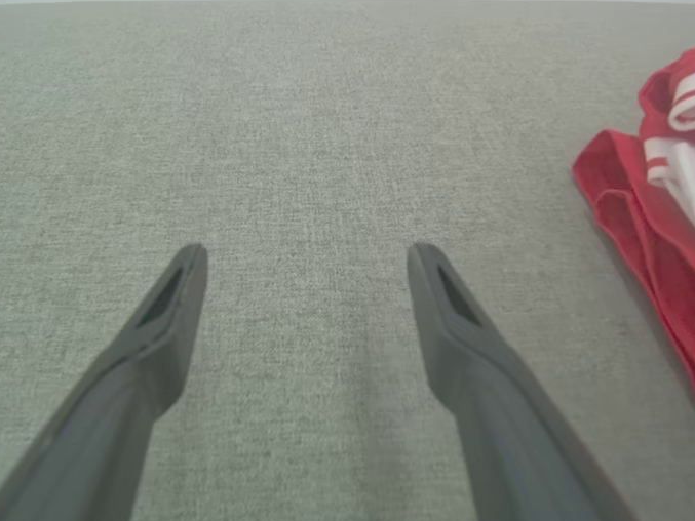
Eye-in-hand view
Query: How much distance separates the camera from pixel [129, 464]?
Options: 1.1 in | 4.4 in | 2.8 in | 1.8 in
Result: 2.8 in
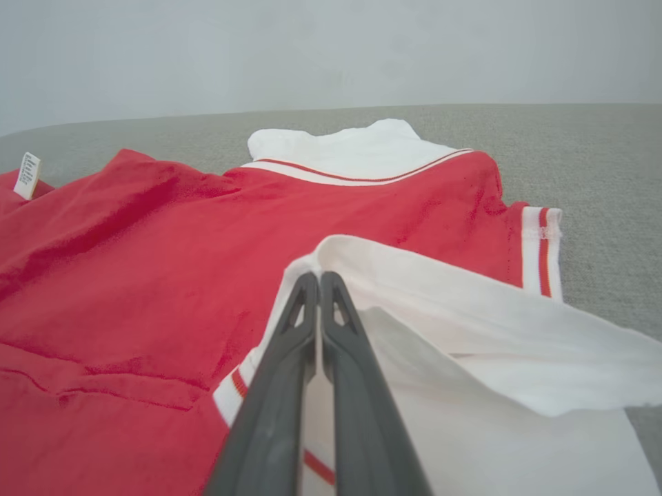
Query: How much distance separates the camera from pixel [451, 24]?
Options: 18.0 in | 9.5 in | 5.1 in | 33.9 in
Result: 18.0 in
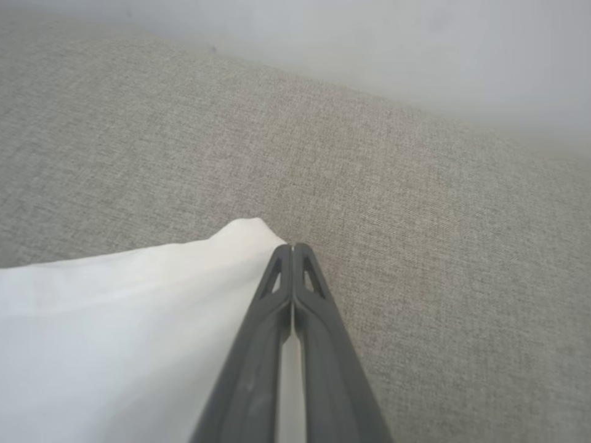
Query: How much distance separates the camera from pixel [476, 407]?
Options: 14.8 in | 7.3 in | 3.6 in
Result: 3.6 in
